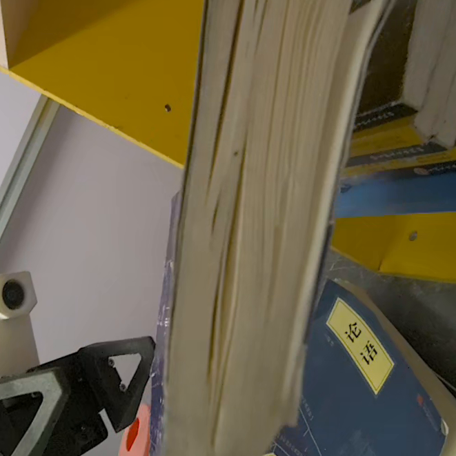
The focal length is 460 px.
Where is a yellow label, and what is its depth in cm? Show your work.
Position in the image: (362, 344)
Opposite edges: (334, 306), (386, 380)
Span in pixels = sqrt((386 - 334)^2 + (380 - 306)^2) = 90 px
True span: about 8.3 cm
Distance = focal length * true span / span in pixels = 460 * 8.3 / 90 = 42.4 cm
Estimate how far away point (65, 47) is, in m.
0.369
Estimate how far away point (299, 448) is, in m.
0.460
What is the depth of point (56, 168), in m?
0.721
